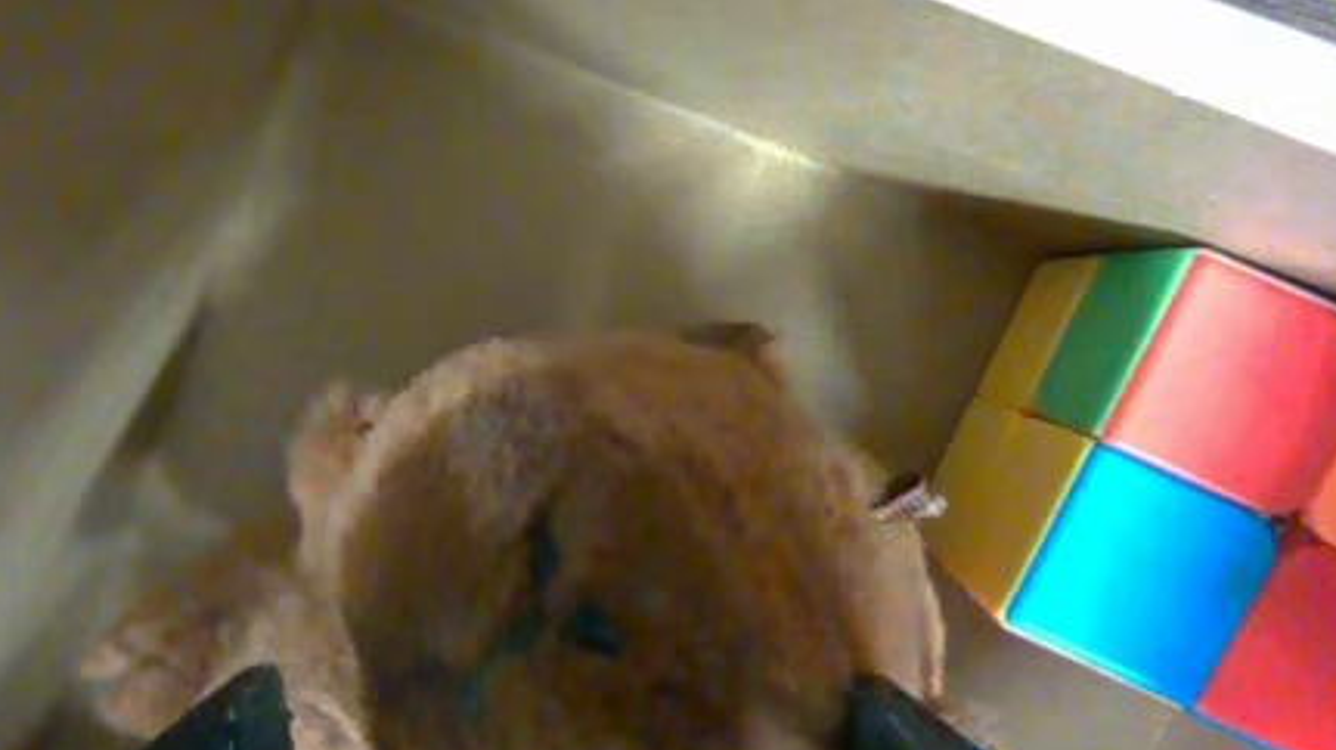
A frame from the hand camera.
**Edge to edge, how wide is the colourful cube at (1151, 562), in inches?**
0.9 inches.

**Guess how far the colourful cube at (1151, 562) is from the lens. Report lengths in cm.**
11.7 centimetres.

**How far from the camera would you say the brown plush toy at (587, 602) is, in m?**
0.094 metres.

